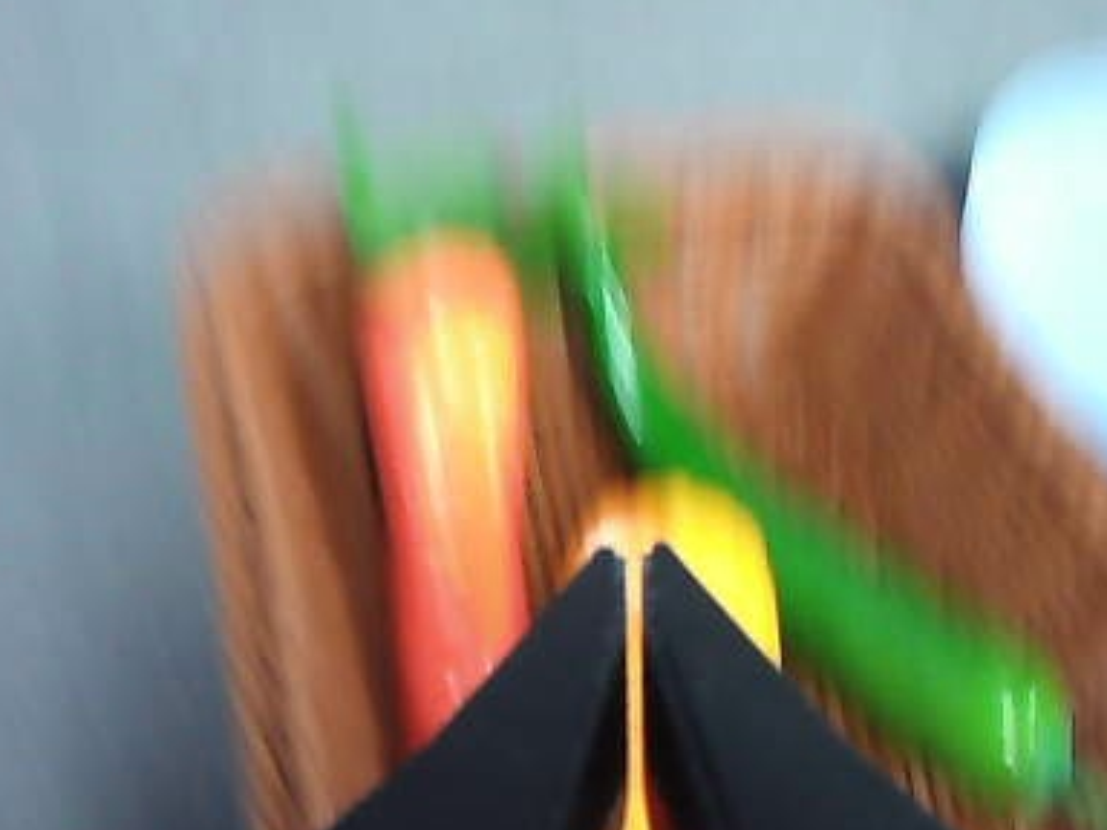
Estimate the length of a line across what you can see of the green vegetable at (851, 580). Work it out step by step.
Actual span ≈ 16.5 cm
Endpoints: (559, 268), (1057, 800)
Span in the image = √((1057 - 559)² + (800 - 268)²) = 729 px
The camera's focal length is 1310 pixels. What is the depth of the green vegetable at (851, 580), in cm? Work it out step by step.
Depth = focal length · actual span / span in the image = 1310 · 16.5 / 729 = 29.7 cm
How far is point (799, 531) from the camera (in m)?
0.301
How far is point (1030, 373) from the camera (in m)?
0.314
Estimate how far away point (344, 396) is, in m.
0.306
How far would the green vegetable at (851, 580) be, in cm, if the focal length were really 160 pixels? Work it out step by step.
Depth = focal length · actual span / span in the image = 160 · 16.5 / 729 = 3.6 cm
